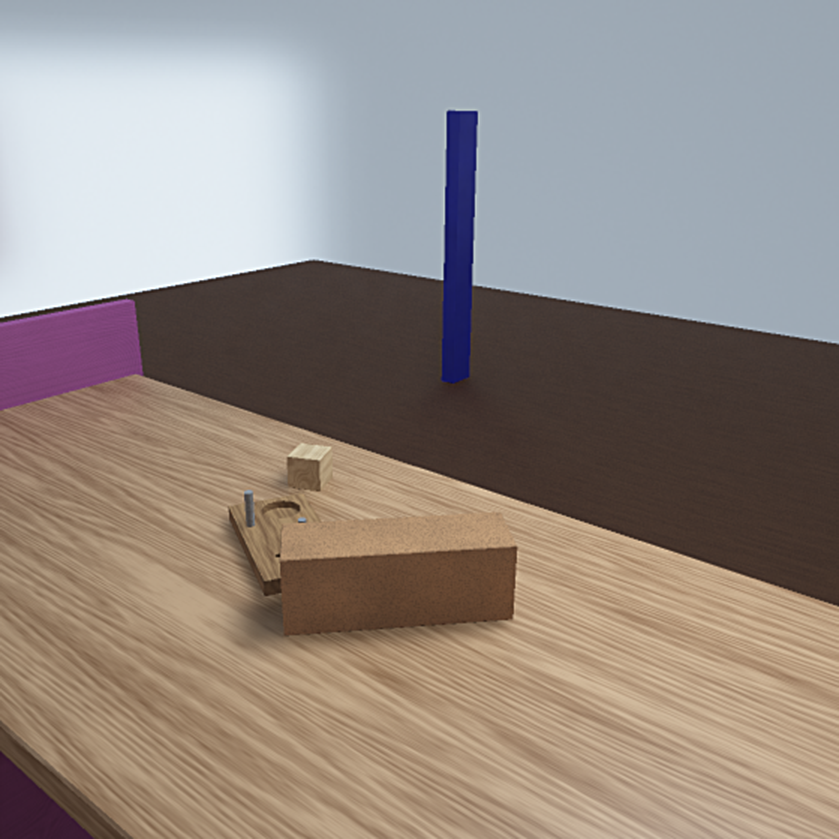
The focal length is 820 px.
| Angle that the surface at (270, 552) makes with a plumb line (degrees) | 89 |
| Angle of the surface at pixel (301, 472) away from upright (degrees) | 0 |
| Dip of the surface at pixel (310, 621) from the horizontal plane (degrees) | 90 |
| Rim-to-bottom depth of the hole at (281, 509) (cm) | 0.8 |
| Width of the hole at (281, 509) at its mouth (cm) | 3.8 |
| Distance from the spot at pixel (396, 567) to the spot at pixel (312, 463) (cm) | 26.5 |
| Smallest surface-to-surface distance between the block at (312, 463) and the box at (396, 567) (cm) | 19.6 |
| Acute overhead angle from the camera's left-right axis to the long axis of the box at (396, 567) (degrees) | 8 |
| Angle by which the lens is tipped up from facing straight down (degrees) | 69 |
